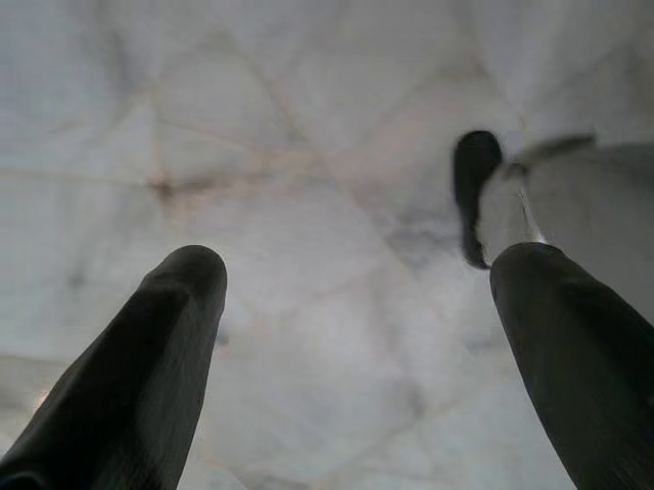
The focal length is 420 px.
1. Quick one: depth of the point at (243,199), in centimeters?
60.1 centimeters
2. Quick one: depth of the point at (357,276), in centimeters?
61.2 centimeters
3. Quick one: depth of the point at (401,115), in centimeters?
56.3 centimeters
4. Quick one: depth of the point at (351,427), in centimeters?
66.2 centimeters
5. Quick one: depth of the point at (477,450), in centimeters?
65.6 centimeters
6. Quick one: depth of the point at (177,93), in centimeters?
57.8 centimeters
